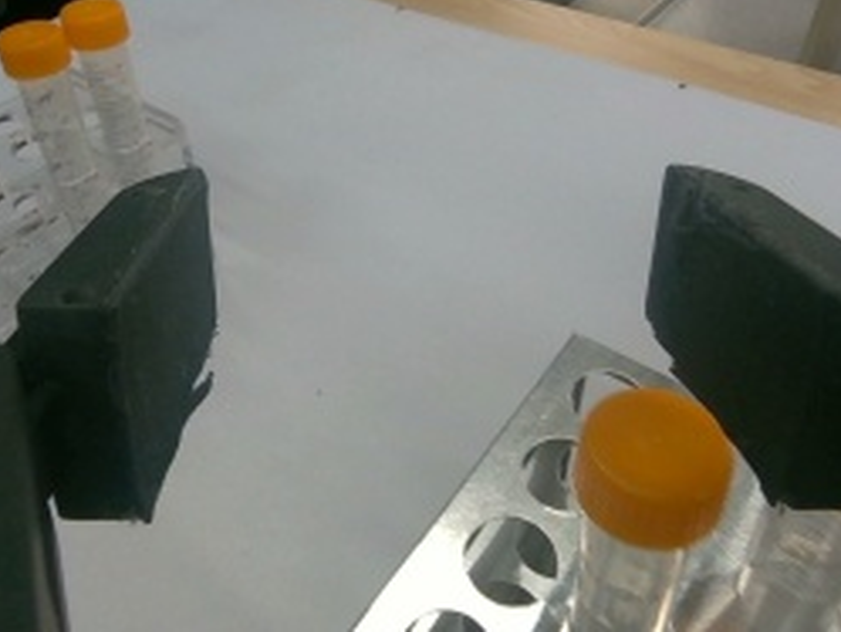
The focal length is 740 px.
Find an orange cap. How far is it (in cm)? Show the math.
Location: (653, 451)
Edge pixels: (575, 469), (731, 469)
Size in pixels = 731 - 575 = 156 px
Real size ≈ 2.1 cm
Depth = focal length × real size / size in pixels = 740 × 2.1 / 156 = 10.0 cm
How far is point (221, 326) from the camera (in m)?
0.30
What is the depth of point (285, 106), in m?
0.42
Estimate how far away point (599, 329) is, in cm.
28.7
